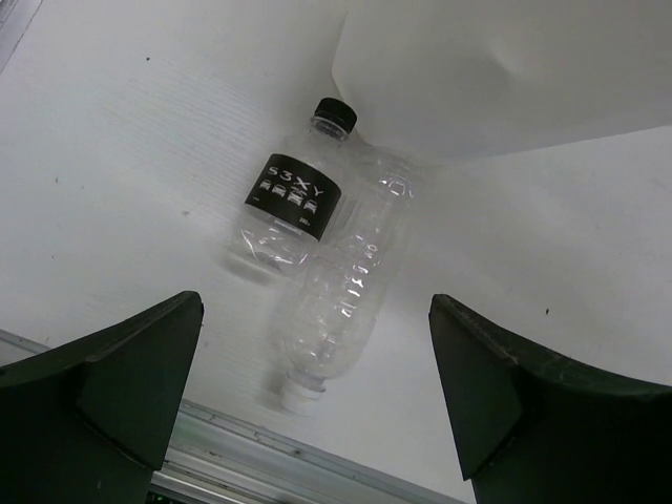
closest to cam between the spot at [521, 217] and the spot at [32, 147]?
The spot at [32, 147].
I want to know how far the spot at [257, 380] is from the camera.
Approximately 34.2cm.
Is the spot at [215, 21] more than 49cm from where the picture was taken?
No.
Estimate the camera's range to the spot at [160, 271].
Approximately 32.1cm.
